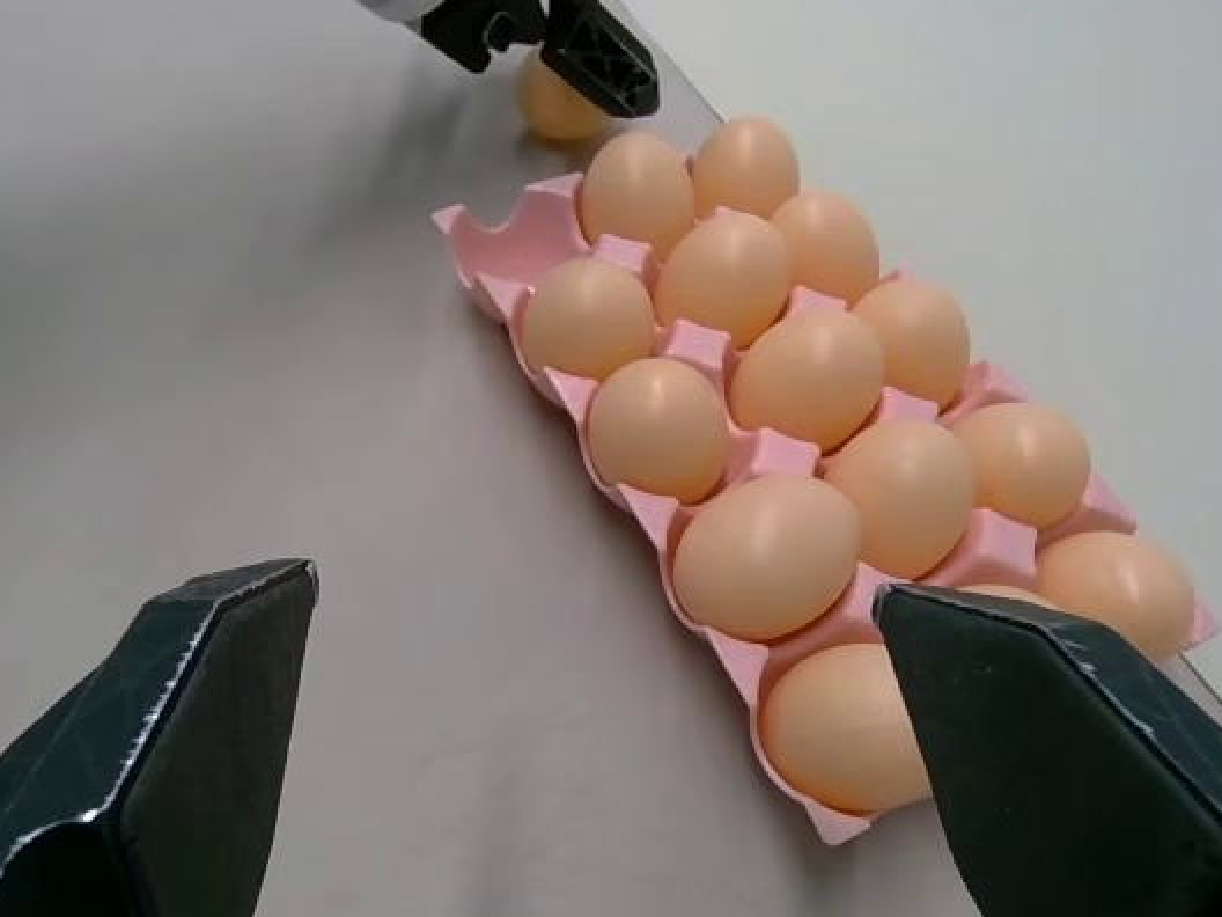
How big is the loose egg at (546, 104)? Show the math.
Real size ≈ 3.6 cm
Endpoints: (519, 80), (587, 140)
Size in pixels = sqrt((587 - 519)^2 + (140 - 80)^2) = 91 px
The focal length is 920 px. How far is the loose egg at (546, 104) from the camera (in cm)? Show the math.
Depth = focal length * real size / size in pixels = 920 * 3.6 / 91 = 36.4 cm
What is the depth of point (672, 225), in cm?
30.7
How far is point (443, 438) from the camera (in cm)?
29.1
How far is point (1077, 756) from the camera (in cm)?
6.8
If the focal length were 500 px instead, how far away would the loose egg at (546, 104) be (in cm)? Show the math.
Depth = focal length * real size / size in pixels = 500 * 3.6 / 91 = 19.8 cm
